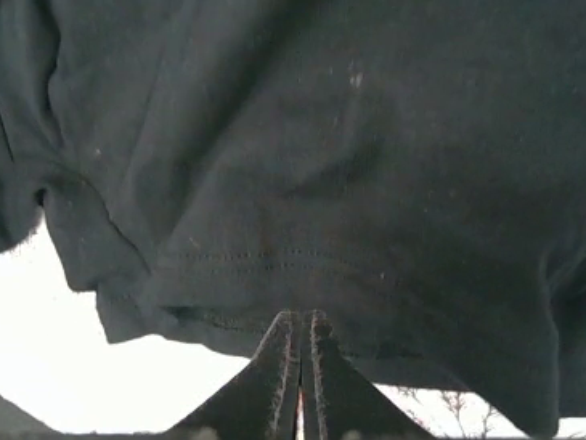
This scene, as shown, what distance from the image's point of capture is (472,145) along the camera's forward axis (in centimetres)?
14.3

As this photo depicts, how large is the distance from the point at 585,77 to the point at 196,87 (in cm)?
9.7

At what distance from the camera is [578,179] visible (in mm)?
133

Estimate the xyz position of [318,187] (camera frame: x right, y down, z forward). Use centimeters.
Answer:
(0.7, -0.9, 16.9)

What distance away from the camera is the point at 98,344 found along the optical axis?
0.254 m

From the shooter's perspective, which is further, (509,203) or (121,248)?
(121,248)

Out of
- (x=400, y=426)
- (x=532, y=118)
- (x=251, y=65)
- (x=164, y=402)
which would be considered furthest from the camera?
(x=164, y=402)

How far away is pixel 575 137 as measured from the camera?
0.432 ft

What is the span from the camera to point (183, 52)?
0.573 ft

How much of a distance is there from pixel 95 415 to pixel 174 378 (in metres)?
0.063

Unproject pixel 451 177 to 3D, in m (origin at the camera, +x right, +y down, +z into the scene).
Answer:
(0.037, -0.010, 0.148)

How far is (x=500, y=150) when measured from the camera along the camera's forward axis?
140 mm

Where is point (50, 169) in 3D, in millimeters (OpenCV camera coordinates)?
(-86, -18, 226)

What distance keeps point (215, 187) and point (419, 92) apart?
0.067 metres

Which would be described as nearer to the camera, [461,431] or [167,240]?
[461,431]

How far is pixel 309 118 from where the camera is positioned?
0.165 meters

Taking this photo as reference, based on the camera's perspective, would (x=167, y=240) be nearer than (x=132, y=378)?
Yes

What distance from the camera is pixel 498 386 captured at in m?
0.153

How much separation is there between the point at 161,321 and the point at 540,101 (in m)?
0.145

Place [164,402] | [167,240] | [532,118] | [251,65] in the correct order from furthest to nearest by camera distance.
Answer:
1. [164,402]
2. [167,240]
3. [251,65]
4. [532,118]

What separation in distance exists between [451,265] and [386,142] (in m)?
0.034

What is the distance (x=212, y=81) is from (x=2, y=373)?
0.699 feet

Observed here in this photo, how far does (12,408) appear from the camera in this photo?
31.2 cm
